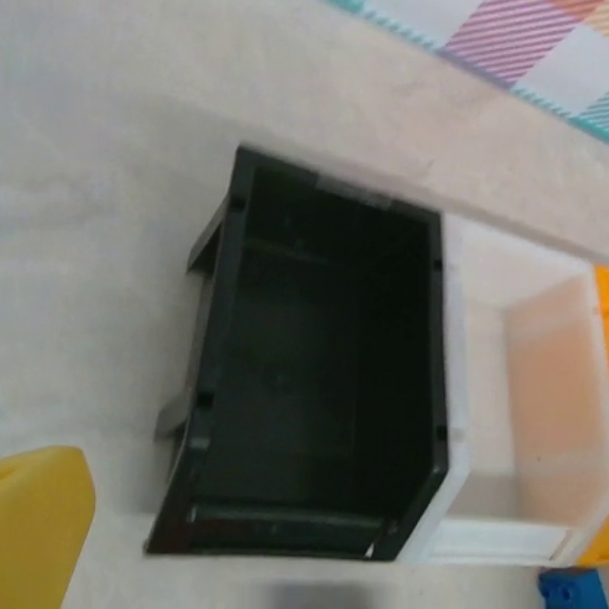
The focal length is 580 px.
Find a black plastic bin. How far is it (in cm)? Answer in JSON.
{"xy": [314, 454], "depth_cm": 31.5}
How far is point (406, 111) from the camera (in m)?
0.463
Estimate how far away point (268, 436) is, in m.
0.306
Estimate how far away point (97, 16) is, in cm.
35.5
